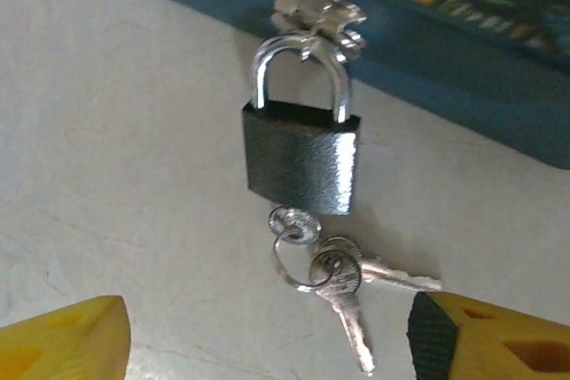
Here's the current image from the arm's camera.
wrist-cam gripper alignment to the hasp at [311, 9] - Right: 0.8 cm / up: 5.7 cm
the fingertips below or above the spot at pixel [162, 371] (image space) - Above
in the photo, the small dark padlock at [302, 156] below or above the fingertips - Above
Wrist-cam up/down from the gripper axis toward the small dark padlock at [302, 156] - Up
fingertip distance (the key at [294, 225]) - 5.6 cm
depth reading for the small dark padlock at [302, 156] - 11.7 cm
